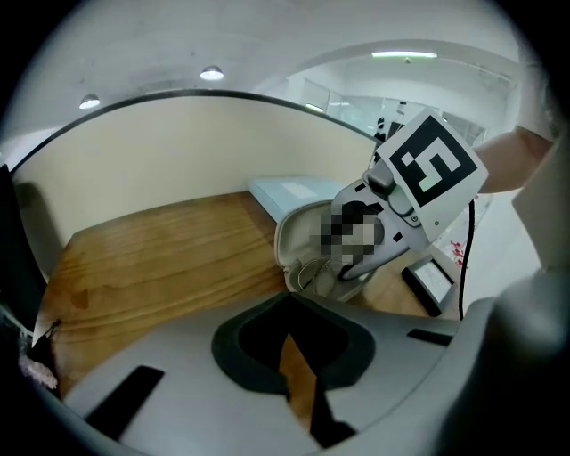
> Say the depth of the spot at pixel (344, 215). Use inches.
6.8 inches.
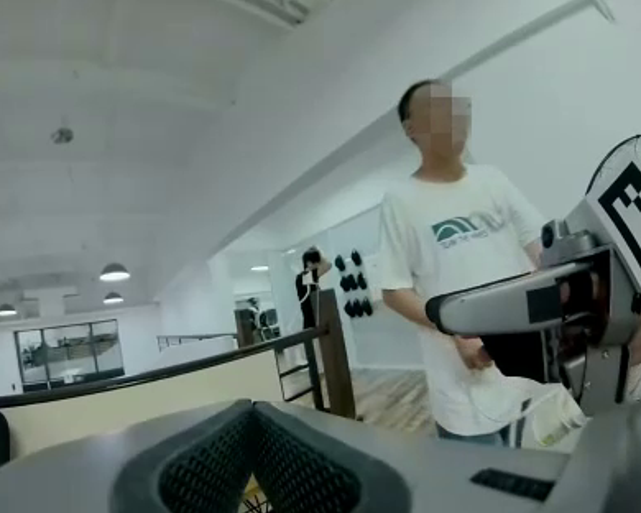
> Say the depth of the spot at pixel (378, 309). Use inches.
148.1 inches.
